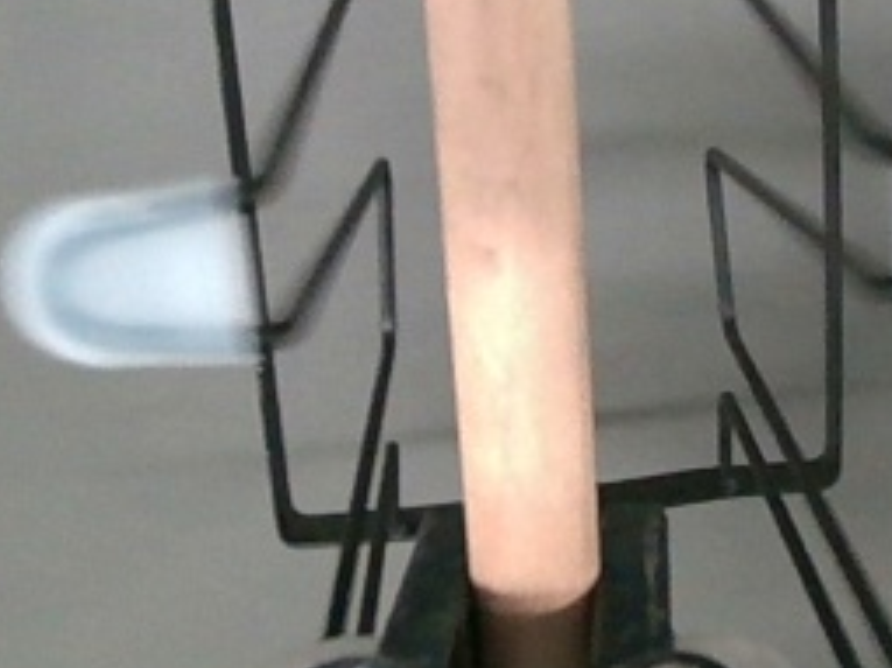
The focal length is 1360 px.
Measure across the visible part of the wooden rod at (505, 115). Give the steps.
True size ≈ 1.3 cm
Edge pixels: (434, 120), (574, 111)
Size in the image = √((574 - 434)² + (120 - 111)²) = 140 px
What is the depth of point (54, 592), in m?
0.440
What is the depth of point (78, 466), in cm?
43.0
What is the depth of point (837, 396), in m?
0.419
